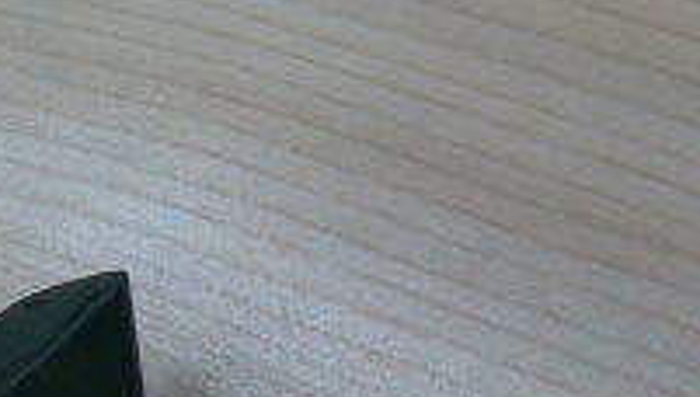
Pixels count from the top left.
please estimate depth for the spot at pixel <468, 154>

Roughly 4.6 in.

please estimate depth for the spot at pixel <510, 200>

Roughly 4.4 in.

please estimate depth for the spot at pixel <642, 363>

Roughly 3.8 in.

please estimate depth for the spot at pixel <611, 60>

Roughly 4.8 in.

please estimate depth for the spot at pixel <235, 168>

Roughly 4.7 in.

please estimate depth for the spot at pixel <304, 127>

Roughly 4.8 in.

